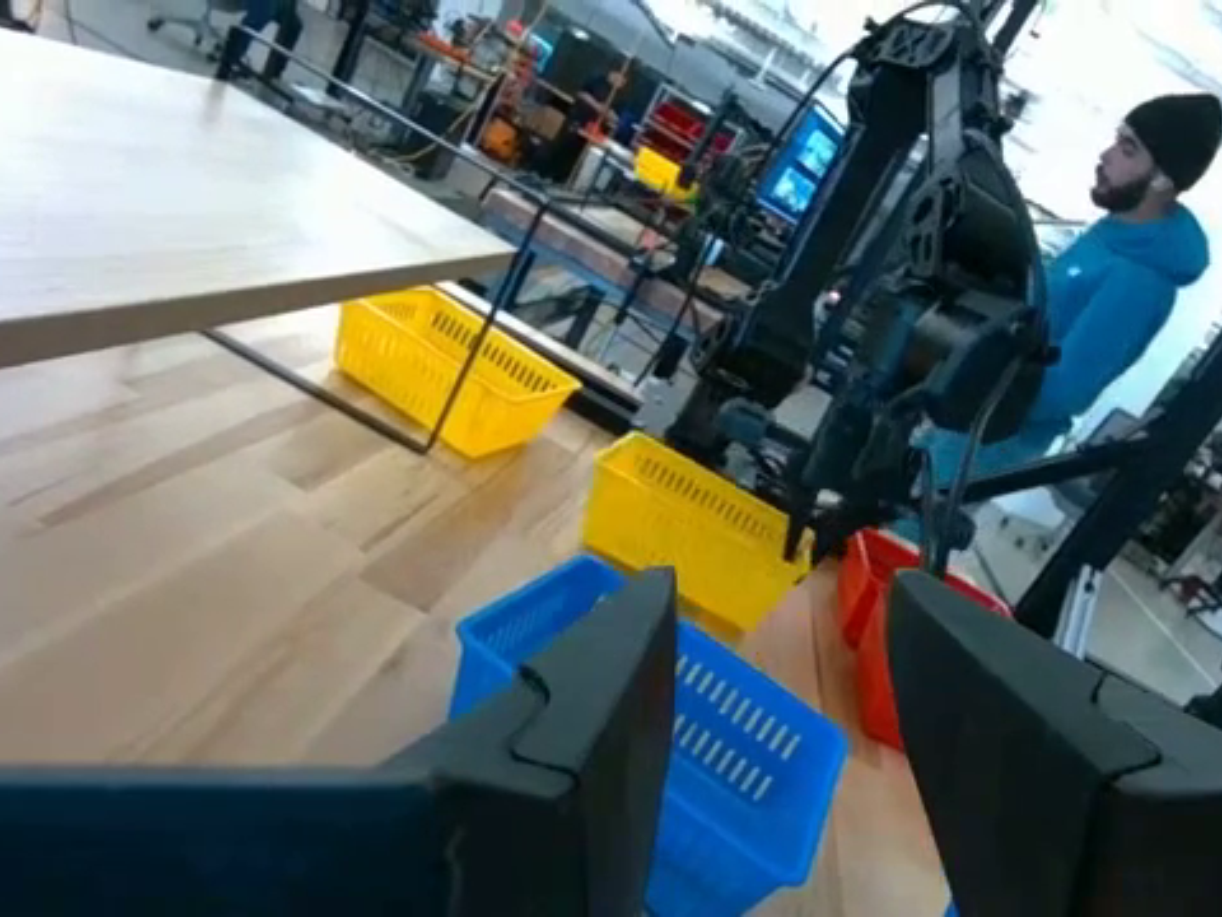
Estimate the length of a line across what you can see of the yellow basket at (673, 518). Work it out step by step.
True size ~ 14.8 cm
Edge pixels: (597, 469), (781, 597)
Size in the image = sqrt((781 - 597)**2 + (597 - 469)**2) = 224 px
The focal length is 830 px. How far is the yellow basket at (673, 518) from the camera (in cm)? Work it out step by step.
Distance from the camera = focal length * true size / size in the image = 830 * 14.8 / 224 = 54.8 cm
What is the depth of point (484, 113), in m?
3.34
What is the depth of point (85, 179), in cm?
26.1
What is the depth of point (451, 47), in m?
3.37
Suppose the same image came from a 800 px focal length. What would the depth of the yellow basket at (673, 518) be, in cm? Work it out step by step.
Distance from the camera = focal length * true size / size in the image = 800 * 14.8 / 224 = 52.9 cm
